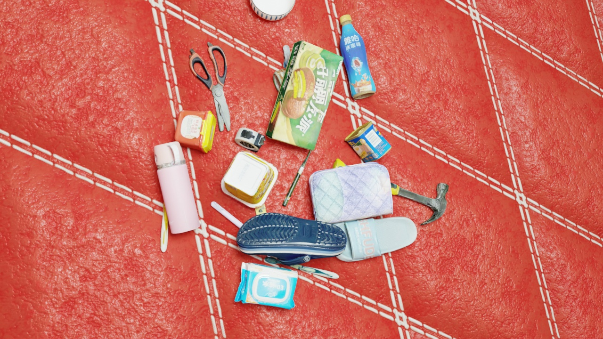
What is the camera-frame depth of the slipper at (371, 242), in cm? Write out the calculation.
Edge pixels: (337, 257), (415, 225)
Real size across the view: about 21.0 cm
Apparent size = sqrt((415 - 337)^2 + (257 - 225)^2) = 84 px
Focal length: about 430 px
Depth = focal length * real size / apparent size = 430 * 21.0 / 84 = 107.5 cm
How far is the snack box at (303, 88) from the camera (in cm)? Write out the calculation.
Edge pixels: (319, 47), (289, 144)
Real size across the view: about 24.5 cm
Apparent size = sqrt((319 - 289)^2 + (144 - 47)^2) = 102 px
Depth = focal length * real size / apparent size = 430 * 24.5 / 102 = 103.3 cm
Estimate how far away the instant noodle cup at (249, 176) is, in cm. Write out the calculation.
Edge pixels: (261, 158), (237, 200)
Real size across the view: about 10.9 cm
Apparent size = sqrt((261 - 237)^2 + (200 - 158)^2) = 48 px
Depth = focal length * real size / apparent size = 430 * 10.9 / 48 = 97.6 cm
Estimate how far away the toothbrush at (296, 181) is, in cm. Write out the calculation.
Edge pixels: (310, 150), (283, 206)
Real size across the view: about 15.6 cm
Apparent size = sqrt((310 - 283)^2 + (206 - 150)^2) = 62 px
Depth = focal length * real size / apparent size = 430 * 15.6 / 62 = 108.2 cm
